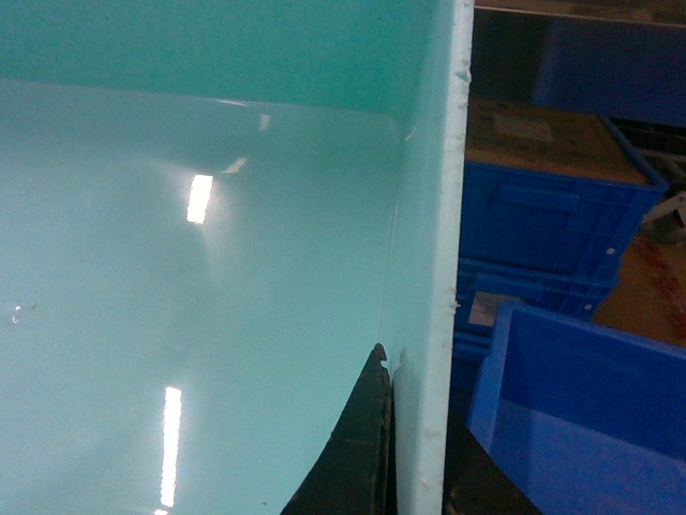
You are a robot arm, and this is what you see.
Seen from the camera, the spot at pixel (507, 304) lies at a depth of 0.57 meters.
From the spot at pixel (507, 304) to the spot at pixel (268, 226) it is 0.47 meters.
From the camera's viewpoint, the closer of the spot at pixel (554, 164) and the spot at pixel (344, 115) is the spot at pixel (344, 115).
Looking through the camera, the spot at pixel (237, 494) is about 0.15 meters away.
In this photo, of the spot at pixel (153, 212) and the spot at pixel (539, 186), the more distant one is the spot at pixel (539, 186).
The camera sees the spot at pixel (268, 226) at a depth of 0.17 meters.
